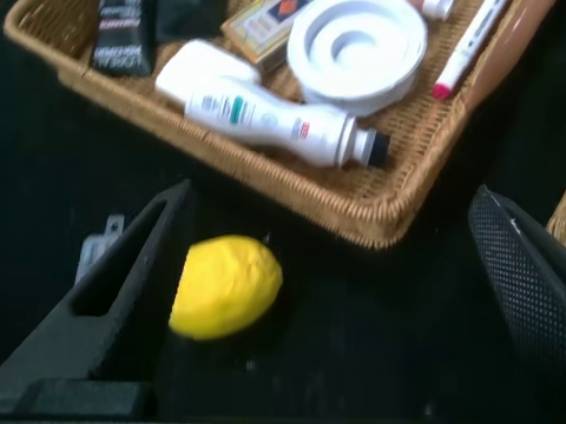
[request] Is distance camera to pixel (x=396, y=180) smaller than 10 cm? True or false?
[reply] False
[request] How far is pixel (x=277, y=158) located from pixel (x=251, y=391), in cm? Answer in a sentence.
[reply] The vector from pixel (x=277, y=158) to pixel (x=251, y=391) has a length of 17.4 cm.
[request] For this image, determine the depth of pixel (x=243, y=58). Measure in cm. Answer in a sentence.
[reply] The range from the camera to pixel (x=243, y=58) is 35.3 cm.
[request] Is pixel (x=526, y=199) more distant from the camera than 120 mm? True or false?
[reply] True
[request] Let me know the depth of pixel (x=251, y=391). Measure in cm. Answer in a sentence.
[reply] In camera coordinates, pixel (x=251, y=391) has a depth of 26.0 cm.
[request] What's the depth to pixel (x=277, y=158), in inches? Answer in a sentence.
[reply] The depth of pixel (x=277, y=158) is 12.3 in.
